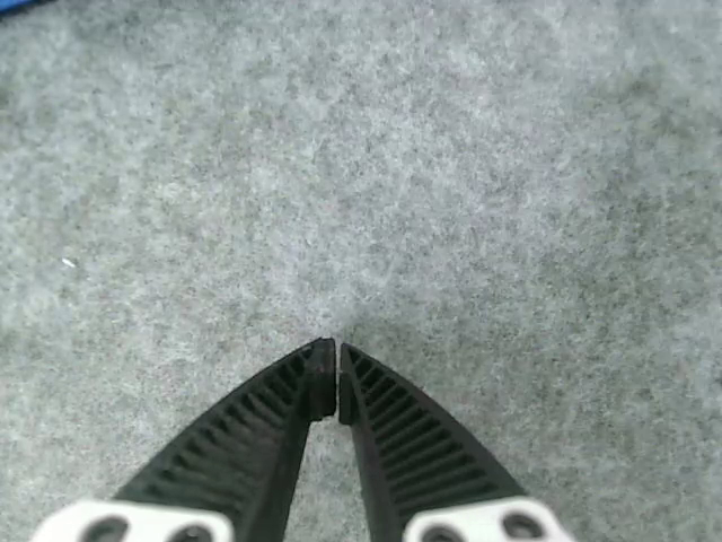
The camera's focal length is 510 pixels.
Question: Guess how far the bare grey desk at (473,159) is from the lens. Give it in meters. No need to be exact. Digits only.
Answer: 0.14

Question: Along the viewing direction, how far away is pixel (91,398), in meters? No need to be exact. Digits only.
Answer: 0.14

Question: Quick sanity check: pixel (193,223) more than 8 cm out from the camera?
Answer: yes

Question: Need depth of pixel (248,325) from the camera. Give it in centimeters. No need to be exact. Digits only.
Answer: 14

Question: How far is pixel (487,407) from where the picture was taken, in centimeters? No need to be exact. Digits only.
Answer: 13

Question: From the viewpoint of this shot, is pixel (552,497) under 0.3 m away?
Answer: yes

